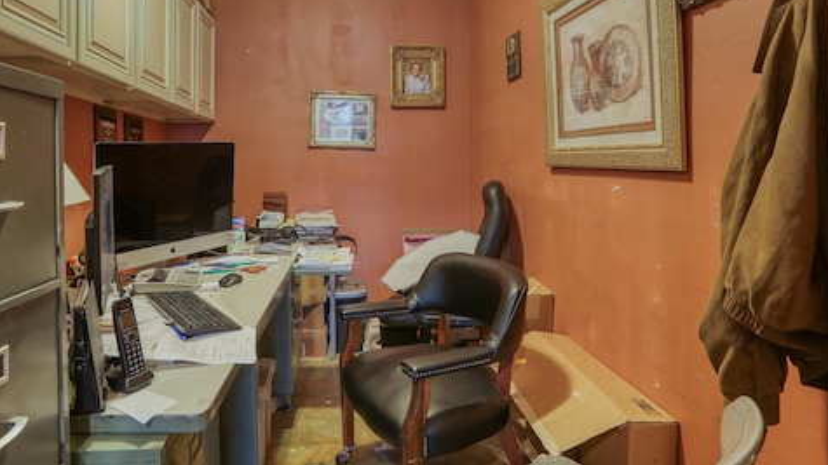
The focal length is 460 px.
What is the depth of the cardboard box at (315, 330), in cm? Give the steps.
Edges: (313, 305), (314, 356)
Actual span parallel to the image plane ≈ 31.5 cm
Apparent span = sqrt((314 - 313)^2 + (356 - 305)^2) = 51 px
Depth = focal length * actual span / apparent span = 460 * 31.5 / 51 = 284.1 cm
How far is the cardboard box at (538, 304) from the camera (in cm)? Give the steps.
Edges: (533, 276), (531, 331)
Actual span parallel to the image plane ≈ 24.9 cm
Apparent span = sqrt((533 - 531)^2 + (331 - 276)^2) = 55 px
Depth = focal length * actual span / apparent span = 460 * 24.9 / 55 = 208.3 cm
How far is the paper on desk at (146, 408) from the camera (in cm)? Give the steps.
Edges: (108, 405), (177, 401)
Actual span parallel to the image plane ≈ 14.4 cm
Apparent span = sqrt((177 - 108)^2 + (405 - 401)^2) = 69 px
Depth = focal length * actual span / apparent span = 460 * 14.4 / 69 = 96.0 cm
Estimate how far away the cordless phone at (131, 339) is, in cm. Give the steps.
Edges: (114, 300), (138, 389)
Actual span parallel to the image plane ≈ 21.0 cm
Apparent span = sqrt((138 - 114)^2 + (389 - 300)^2) = 92 px
Depth = focal length * actual span / apparent span = 460 * 21.0 / 92 = 105.0 cm
